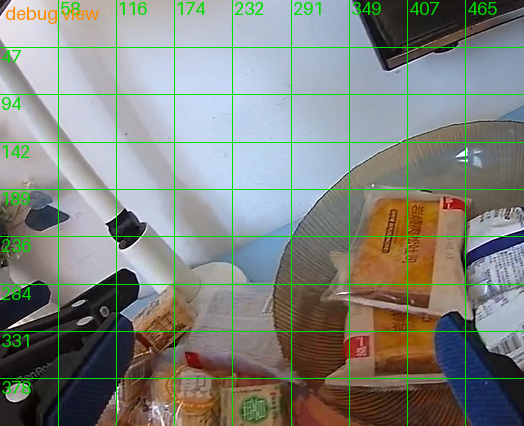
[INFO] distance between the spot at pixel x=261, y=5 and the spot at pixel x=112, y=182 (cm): 27
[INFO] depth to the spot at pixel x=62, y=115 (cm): 38
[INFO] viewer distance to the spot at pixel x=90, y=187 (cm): 35
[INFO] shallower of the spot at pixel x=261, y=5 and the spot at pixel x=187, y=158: spot at pixel x=261, y=5
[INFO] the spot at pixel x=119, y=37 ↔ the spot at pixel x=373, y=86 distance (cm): 28
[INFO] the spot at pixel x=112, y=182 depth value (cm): 43
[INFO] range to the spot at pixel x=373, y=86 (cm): 38
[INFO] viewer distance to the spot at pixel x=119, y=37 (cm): 34
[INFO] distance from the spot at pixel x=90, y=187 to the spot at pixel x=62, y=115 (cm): 11
